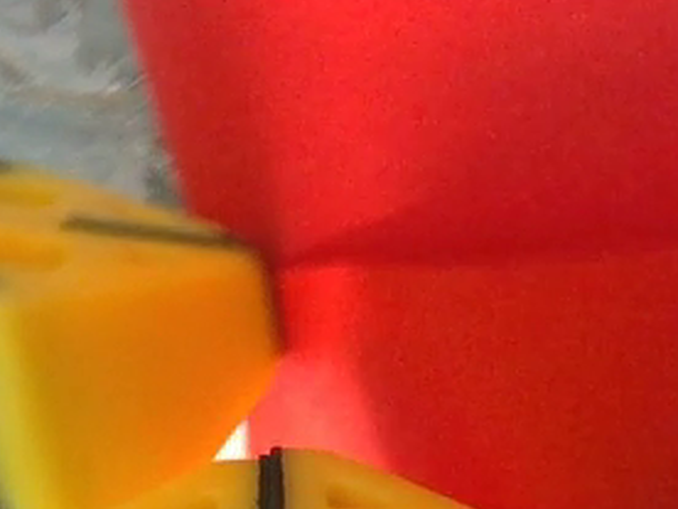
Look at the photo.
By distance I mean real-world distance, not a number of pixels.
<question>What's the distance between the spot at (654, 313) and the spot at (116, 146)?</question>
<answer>I'd say 8.0 centimeters.</answer>
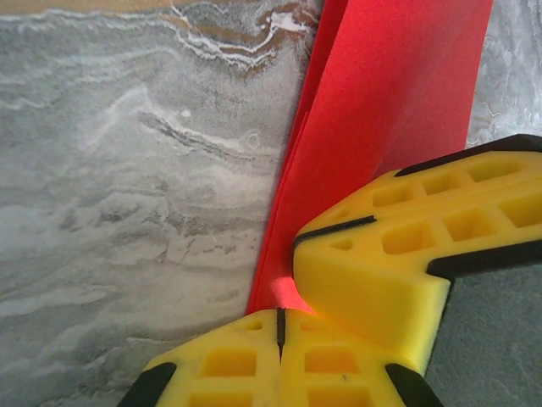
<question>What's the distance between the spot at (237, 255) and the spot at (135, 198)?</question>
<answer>I'd say 2.9 centimeters.</answer>
